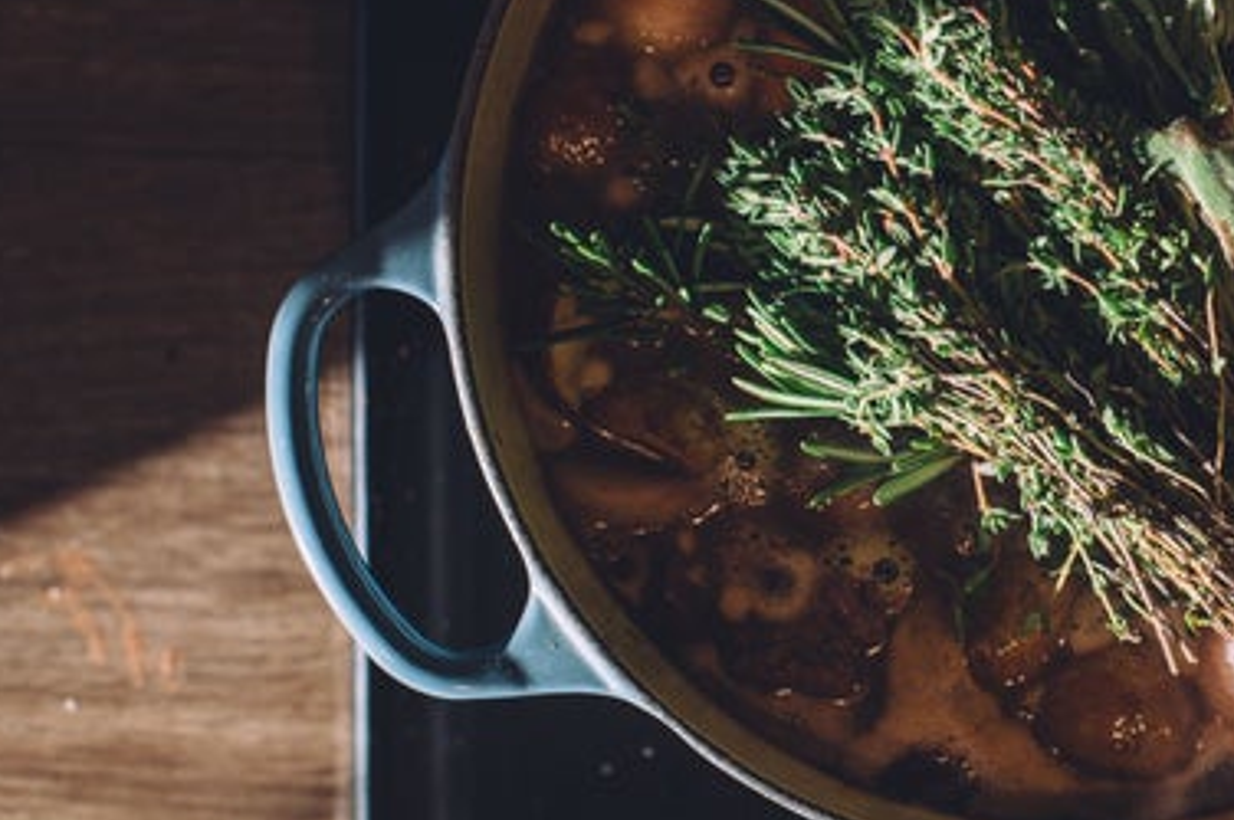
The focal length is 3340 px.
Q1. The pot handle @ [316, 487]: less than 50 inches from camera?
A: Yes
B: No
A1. A

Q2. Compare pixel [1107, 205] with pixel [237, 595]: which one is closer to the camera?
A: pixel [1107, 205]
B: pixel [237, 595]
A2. A

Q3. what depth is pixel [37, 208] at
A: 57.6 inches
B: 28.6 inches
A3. B

